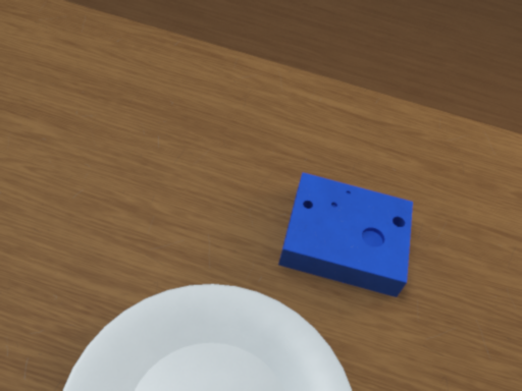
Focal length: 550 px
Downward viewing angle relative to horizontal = 52°
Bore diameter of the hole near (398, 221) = 0.015 m
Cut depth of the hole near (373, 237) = 0.007 m
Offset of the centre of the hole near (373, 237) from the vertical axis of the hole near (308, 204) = 0.080 m
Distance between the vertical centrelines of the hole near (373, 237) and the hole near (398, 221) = 0.040 m
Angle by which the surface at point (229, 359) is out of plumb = 90°
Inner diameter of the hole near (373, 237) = 0.026 m
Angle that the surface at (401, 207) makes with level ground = 0°
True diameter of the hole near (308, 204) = 0.012 m
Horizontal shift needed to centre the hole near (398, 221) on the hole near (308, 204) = 0.104 m
